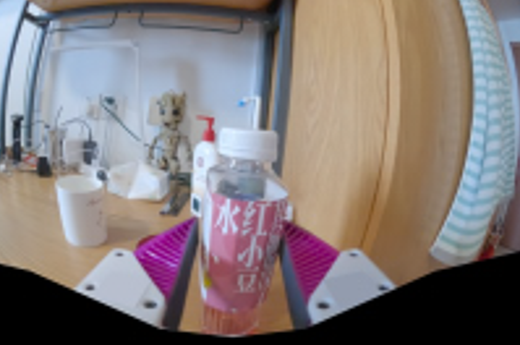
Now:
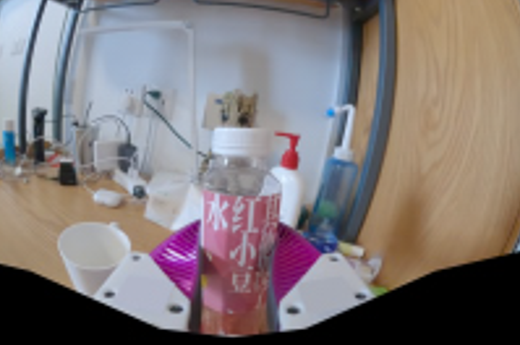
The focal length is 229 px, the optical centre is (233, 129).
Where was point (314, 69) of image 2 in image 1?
[234, 73]
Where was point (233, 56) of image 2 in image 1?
[170, 66]
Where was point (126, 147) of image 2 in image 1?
[89, 143]
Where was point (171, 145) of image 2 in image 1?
[123, 141]
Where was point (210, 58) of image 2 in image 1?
[152, 69]
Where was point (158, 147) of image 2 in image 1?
[113, 144]
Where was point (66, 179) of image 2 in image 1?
[43, 170]
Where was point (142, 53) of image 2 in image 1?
[98, 67]
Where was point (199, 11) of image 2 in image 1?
[144, 32]
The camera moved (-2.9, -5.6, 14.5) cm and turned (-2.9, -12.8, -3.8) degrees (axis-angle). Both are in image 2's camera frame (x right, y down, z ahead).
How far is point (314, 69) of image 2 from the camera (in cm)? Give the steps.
In image 1: (234, 73)
Lens distortion: too large to triangulate
Depth ≈ 52.0 cm
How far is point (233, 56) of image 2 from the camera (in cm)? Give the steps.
In image 1: (170, 66)
Lens distortion: small
Corrected for the turn = (170, 66) rotated by (2.9, 12.8, 3.8) degrees = (227, 53)
Parallax in x = 227 - 233 = -6 px, too small to triangulate
Depth ≈ 53.9 cm
